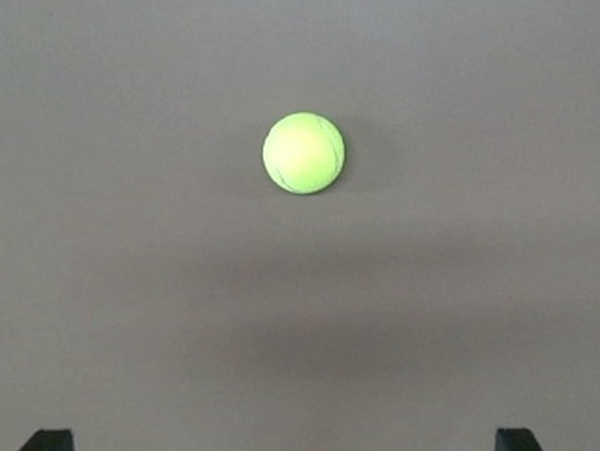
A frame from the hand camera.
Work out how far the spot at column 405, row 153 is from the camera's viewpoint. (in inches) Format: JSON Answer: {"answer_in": 24.0}
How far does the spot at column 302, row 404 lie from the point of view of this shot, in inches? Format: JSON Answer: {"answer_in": 26.4}
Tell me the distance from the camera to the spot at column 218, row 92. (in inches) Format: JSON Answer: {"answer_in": 24.2}
